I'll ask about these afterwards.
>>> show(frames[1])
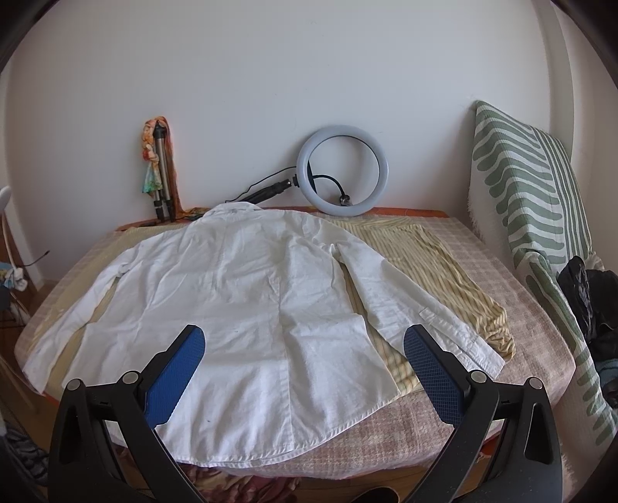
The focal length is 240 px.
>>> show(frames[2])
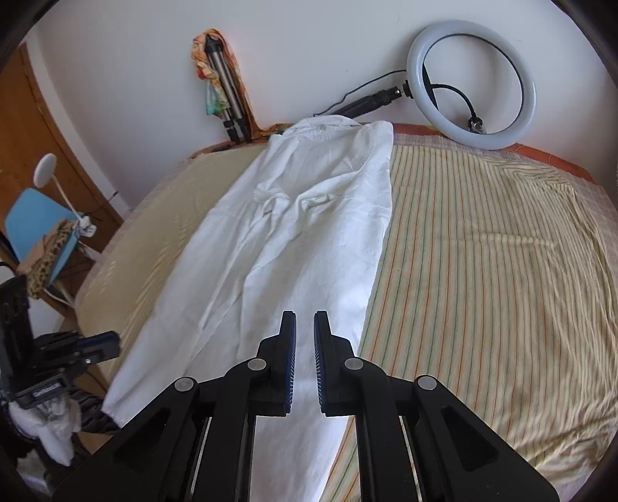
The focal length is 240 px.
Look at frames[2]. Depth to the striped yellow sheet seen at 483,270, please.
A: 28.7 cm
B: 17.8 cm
B: 17.8 cm
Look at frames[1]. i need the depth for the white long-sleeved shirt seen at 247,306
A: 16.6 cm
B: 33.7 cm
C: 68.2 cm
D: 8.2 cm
B: 33.7 cm
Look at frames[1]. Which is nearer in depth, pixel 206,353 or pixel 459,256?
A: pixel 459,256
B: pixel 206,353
B: pixel 206,353
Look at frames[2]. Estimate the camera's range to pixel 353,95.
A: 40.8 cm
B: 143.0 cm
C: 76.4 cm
A: 40.8 cm
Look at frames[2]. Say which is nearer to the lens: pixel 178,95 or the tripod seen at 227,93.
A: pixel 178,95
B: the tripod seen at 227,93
B: the tripod seen at 227,93
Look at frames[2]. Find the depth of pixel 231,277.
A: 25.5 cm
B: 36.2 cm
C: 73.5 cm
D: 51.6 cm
A: 25.5 cm
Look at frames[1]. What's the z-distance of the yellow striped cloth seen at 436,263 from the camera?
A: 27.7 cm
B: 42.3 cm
B: 42.3 cm
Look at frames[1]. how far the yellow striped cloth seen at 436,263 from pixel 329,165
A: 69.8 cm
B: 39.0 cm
B: 39.0 cm
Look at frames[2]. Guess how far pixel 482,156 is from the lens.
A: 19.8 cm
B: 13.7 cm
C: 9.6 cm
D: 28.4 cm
D: 28.4 cm
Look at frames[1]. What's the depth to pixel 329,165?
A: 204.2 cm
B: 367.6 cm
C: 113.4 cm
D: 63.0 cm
D: 63.0 cm
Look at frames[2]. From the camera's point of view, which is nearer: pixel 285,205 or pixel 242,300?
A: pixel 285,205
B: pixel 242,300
B: pixel 242,300
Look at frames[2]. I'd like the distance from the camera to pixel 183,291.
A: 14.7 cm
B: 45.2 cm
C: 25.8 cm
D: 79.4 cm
C: 25.8 cm
